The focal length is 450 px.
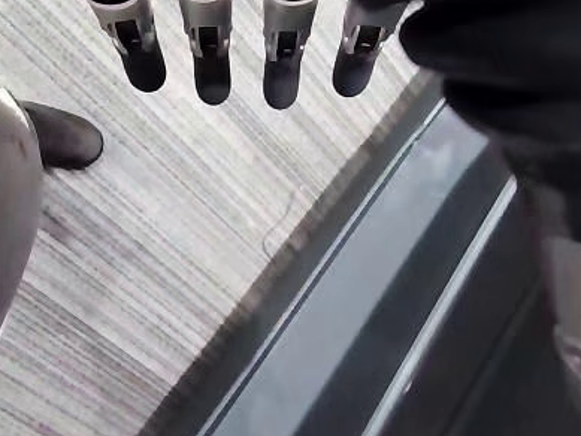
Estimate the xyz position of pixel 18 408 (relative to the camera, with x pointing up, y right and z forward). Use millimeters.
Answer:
(-227, -324, 531)

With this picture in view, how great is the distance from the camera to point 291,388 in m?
0.564

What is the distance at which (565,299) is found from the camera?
84 mm

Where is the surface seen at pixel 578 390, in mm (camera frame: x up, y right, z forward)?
(-35, 58, 97)

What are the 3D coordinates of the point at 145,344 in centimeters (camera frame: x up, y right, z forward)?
(-16.8, -19.4, 60.1)

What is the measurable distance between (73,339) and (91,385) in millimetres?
65

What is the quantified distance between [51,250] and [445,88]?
0.565 metres

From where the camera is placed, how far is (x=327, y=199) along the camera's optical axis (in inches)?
28.83

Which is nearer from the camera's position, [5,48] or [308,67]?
[5,48]

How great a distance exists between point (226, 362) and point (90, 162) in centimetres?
31.1

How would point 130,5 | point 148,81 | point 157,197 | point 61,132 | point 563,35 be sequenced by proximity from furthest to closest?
point 157,197 > point 61,132 > point 148,81 > point 130,5 > point 563,35

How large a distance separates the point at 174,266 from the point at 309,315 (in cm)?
19.6

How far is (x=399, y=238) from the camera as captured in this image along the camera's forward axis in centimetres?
64.3

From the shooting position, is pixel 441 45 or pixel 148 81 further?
pixel 148 81

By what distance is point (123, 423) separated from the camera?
0.592 metres

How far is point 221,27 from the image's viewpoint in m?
0.144

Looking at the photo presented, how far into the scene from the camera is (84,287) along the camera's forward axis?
0.561 m

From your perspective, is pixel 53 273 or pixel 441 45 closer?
pixel 441 45

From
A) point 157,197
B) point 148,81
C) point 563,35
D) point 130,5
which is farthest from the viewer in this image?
point 157,197

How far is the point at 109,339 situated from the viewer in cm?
57.9

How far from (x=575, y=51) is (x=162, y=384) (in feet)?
2.121

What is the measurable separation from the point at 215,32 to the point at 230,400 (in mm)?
461

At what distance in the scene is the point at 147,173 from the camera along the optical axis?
23.21 inches
